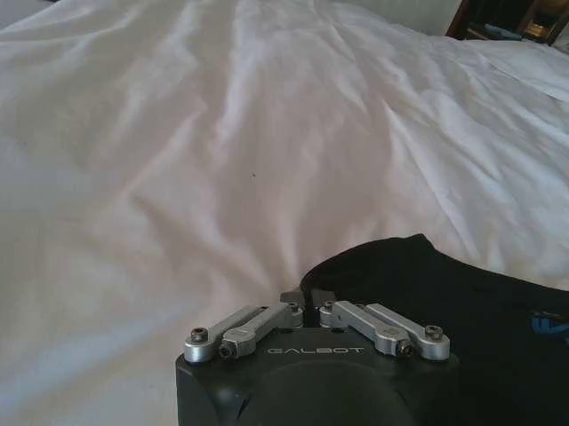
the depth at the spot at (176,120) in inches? 12.2 inches
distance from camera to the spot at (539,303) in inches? 9.5 inches
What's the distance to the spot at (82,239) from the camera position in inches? 7.7 inches
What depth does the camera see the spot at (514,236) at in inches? 12.7 inches
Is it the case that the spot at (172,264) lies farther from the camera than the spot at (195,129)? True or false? False
